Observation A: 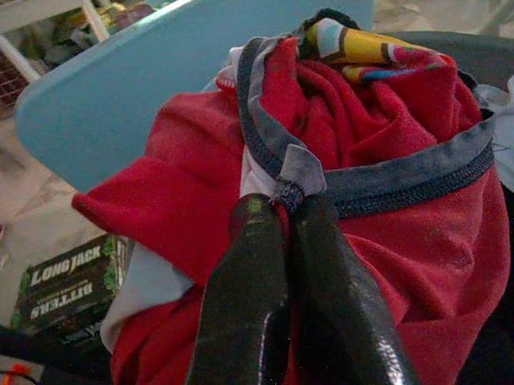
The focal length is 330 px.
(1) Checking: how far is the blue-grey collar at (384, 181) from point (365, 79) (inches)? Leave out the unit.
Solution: 2.1
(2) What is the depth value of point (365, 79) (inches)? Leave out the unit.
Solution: 5.6
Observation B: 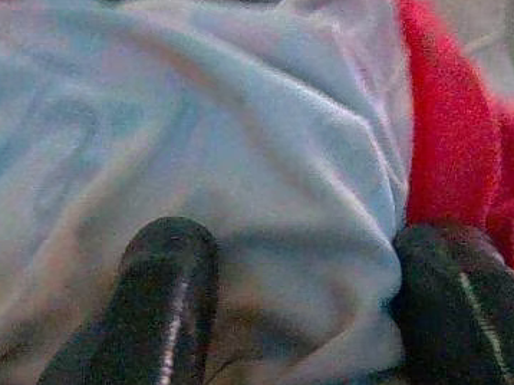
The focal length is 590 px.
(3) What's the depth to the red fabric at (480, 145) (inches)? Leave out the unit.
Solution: 4.1
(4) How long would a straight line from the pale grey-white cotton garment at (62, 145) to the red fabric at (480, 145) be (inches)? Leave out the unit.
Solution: 3.0
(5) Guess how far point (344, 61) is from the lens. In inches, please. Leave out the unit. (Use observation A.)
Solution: 6.0
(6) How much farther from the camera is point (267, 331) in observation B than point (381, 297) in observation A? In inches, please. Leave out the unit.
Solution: 1.1
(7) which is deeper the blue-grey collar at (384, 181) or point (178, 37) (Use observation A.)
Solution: point (178, 37)
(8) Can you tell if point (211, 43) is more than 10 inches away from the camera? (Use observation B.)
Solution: No.
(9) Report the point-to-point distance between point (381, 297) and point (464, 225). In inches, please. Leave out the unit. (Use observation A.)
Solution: 2.9
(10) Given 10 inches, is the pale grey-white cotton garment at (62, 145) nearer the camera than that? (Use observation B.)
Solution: Yes.
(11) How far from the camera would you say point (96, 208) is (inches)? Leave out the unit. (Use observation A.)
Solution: 5.3
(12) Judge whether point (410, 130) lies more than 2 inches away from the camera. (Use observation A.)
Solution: Yes.
